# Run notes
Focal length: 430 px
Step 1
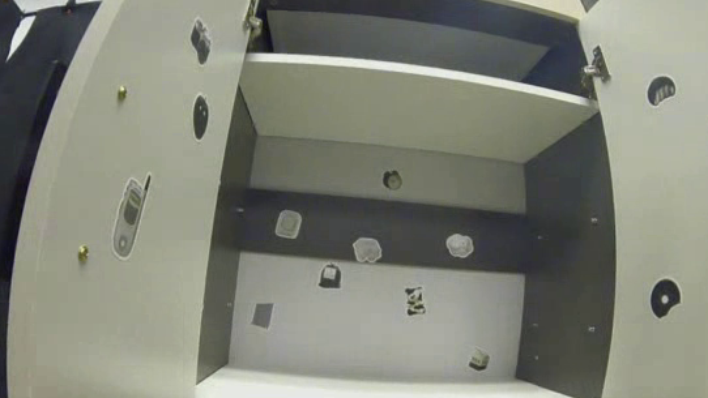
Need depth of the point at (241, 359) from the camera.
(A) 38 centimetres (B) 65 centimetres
(B)
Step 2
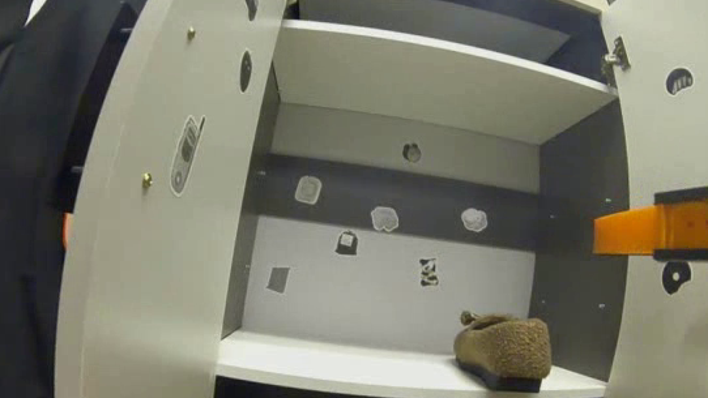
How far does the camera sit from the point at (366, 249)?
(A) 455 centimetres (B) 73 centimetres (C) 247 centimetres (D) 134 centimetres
(B)
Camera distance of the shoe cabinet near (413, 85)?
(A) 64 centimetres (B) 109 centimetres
(A)
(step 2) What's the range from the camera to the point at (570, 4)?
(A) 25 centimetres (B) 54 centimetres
(B)
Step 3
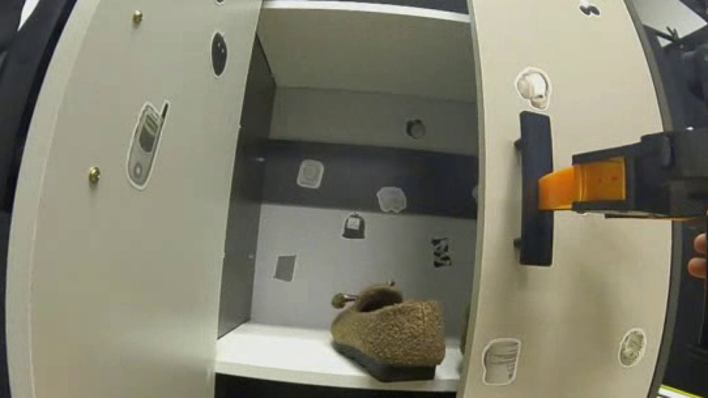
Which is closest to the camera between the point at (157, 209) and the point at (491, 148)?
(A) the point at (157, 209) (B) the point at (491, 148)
(A)
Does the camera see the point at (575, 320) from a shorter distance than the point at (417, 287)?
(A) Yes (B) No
(A)
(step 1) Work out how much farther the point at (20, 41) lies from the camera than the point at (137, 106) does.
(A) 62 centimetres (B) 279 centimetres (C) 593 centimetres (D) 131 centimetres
(A)
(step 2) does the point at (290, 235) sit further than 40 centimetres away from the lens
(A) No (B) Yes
(B)
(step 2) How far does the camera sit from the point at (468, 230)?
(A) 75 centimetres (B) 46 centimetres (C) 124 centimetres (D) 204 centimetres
(A)
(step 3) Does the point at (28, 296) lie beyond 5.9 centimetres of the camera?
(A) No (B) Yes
(B)
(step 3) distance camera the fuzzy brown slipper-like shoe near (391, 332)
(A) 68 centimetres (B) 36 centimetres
(B)
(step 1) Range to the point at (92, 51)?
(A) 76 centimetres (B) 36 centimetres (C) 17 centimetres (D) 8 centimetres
(C)
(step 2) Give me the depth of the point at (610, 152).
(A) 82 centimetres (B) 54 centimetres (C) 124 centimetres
(B)
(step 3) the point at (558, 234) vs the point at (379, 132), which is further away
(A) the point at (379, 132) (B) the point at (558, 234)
(A)
